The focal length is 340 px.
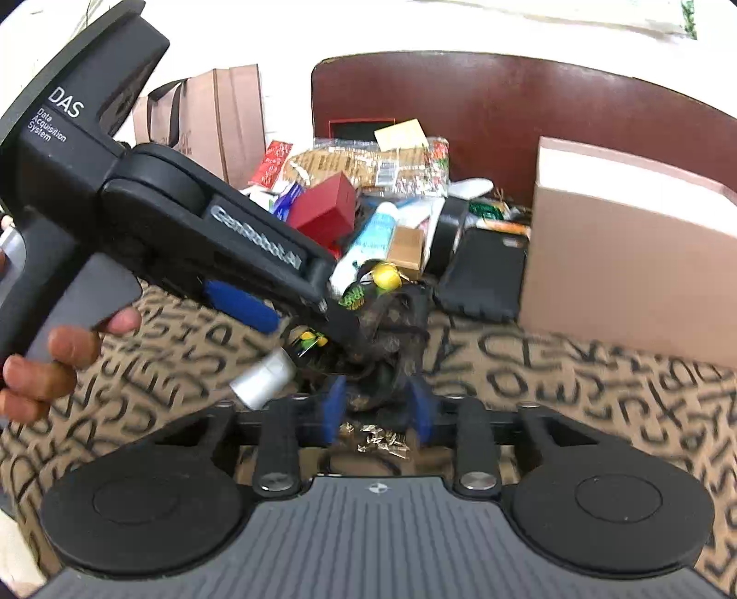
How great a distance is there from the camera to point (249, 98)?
0.542 metres

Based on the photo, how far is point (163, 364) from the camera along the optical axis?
0.742 feet

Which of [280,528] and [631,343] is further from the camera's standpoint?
[631,343]

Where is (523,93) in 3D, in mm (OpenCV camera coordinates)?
(200, -281, 383)

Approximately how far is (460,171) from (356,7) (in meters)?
0.335

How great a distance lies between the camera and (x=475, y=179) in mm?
476

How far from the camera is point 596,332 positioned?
23.5cm

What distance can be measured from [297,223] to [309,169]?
0.487 ft

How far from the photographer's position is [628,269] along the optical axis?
196 mm

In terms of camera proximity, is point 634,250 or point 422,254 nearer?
point 634,250

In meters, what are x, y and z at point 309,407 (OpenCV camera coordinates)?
(-0.020, 0.032, 0.098)

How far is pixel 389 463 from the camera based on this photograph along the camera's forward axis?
167mm

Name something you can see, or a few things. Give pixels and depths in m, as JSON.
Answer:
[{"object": "paper bag", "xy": [216, 119], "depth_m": 0.491}]

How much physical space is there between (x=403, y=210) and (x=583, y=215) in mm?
250

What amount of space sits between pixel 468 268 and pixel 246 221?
0.235m

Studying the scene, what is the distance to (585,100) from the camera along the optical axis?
346 mm

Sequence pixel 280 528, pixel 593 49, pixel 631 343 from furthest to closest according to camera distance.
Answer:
pixel 593 49
pixel 631 343
pixel 280 528

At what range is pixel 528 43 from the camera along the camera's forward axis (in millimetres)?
358
